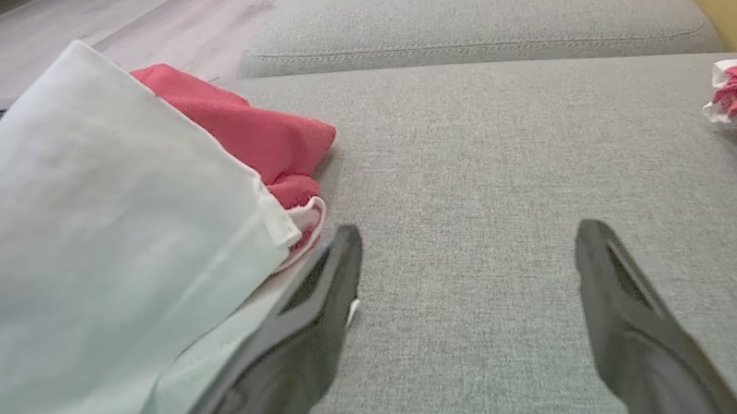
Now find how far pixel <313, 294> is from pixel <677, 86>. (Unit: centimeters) 31.7 centimeters
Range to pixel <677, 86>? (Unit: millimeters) 315 millimeters
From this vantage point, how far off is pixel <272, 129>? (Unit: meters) 0.242 meters
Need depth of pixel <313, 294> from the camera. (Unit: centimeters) 9.3 centimeters
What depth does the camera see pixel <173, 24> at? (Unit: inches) 78.2 inches
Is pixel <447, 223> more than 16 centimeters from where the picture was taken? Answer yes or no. Yes
